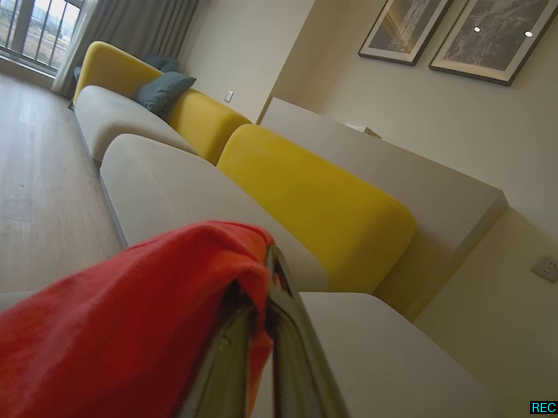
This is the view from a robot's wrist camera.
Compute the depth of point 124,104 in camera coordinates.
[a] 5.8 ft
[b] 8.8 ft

a

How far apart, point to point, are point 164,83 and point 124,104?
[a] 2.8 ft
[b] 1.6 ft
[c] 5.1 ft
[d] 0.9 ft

b

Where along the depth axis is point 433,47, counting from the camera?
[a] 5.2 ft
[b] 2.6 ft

a

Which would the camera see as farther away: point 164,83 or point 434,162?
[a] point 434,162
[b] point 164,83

b

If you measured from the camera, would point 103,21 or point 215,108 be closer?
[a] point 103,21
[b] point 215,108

b

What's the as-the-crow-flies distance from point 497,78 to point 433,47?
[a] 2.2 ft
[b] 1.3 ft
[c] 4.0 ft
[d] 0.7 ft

b

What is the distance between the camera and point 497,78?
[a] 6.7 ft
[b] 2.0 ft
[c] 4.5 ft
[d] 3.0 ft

c

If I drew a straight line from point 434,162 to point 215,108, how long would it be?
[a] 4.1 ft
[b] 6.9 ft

a

